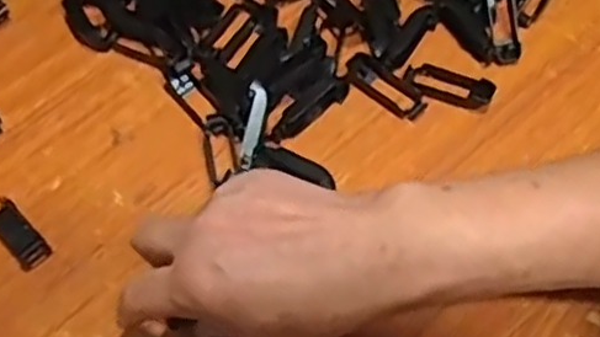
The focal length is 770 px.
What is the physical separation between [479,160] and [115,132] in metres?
0.22

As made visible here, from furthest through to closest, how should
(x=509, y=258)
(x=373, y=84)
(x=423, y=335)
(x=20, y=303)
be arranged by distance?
(x=373, y=84)
(x=20, y=303)
(x=423, y=335)
(x=509, y=258)

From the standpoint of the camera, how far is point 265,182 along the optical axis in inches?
13.69

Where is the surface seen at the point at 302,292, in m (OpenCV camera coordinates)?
(0.001, 0.051, 0.316)

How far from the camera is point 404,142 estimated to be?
1.496 ft

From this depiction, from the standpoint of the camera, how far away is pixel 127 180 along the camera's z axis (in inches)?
18.46

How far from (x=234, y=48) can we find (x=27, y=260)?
0.591 ft

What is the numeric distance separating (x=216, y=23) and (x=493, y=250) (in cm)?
27.1

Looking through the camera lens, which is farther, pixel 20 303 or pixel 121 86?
pixel 121 86

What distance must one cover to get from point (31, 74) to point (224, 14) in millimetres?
131

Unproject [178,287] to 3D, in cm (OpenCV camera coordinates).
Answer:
(-5.1, 5.1, 32.8)

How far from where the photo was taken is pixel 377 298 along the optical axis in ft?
1.02

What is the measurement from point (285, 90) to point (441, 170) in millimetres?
111

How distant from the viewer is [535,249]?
31.2 cm

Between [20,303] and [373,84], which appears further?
[373,84]

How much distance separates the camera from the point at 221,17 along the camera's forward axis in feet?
1.68

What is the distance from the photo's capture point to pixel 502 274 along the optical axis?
313 mm

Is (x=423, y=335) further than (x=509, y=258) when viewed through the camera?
Yes

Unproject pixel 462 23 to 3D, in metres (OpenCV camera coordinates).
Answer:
(0.102, -0.090, 0.480)

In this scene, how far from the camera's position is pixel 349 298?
0.31 meters

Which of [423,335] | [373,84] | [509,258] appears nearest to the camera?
[509,258]

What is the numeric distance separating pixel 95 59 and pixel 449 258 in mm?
303

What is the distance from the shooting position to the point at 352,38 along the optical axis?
503 millimetres
